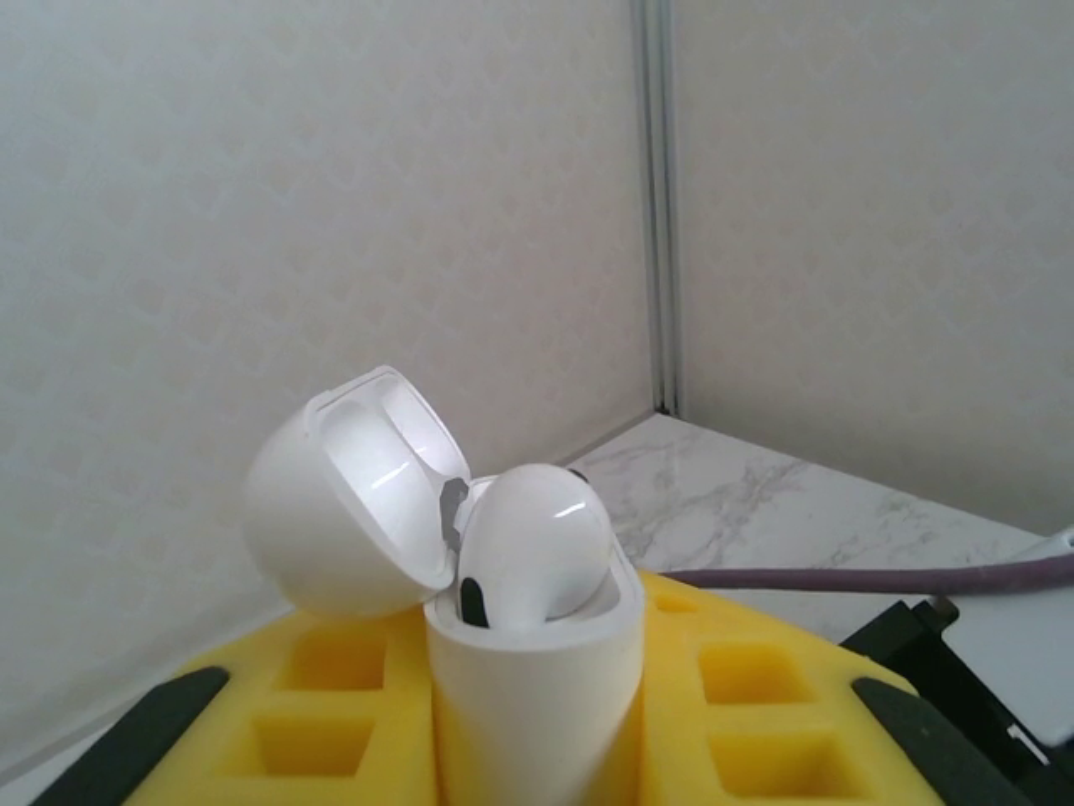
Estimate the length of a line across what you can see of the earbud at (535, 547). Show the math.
Real size: about 1.5 cm
Opposite edges: (462, 547), (611, 547)
Size in the image = 611 - 462 = 149 px
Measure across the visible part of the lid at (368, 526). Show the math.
Real size: about 2.1 cm
Opposite edges: (307, 405), (407, 604)
Size in the image = sqrt((407 - 307)^2 + (604 - 405)^2) = 223 px
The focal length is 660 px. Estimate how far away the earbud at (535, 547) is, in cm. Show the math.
Depth = focal length * real size / size in the image = 660 * 1.5 / 149 = 6.6 cm
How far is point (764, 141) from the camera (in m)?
0.77
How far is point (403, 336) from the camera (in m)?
0.69
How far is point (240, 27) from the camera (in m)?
0.51
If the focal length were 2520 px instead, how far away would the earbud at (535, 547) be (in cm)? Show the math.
Depth = focal length * real size / size in the image = 2520 * 1.5 / 149 = 25.4 cm
